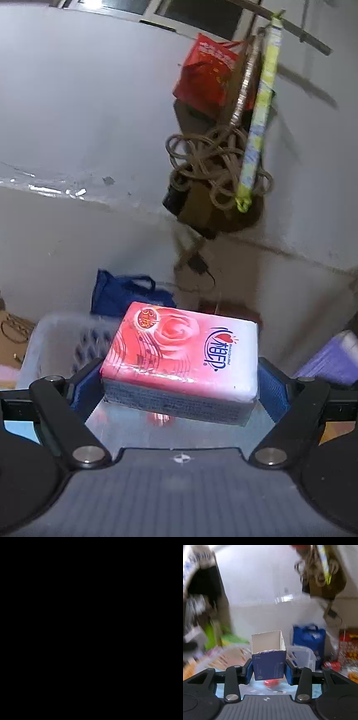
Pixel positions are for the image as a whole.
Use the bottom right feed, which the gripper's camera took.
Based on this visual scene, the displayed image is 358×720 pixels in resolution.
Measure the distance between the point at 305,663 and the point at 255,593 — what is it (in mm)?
856

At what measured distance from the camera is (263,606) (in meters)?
1.027

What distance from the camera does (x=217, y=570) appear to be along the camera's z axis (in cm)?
107.7

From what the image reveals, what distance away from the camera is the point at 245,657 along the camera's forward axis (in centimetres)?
39.1

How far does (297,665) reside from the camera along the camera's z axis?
1.108 ft

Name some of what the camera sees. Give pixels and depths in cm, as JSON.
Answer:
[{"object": "open-topped blue carton", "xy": [269, 664], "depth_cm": 11.9}]

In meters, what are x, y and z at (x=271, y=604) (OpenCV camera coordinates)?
(0.011, -0.233, 0.995)

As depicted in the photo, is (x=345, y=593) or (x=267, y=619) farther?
(x=267, y=619)

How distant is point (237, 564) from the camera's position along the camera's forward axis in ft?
3.289

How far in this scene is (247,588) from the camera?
1.040 meters

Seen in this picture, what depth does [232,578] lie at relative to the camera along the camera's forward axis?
1.070m

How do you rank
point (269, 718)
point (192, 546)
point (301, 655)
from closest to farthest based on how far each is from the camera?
1. point (269, 718)
2. point (301, 655)
3. point (192, 546)

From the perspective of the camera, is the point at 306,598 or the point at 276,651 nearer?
the point at 276,651

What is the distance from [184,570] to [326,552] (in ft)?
3.435

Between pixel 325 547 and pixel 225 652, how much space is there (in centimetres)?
68.5

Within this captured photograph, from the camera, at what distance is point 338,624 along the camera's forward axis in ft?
2.652

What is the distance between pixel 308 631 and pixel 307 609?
17.5 cm

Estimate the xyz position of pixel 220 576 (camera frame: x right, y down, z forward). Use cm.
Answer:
(-52.4, -59.8, 111.3)
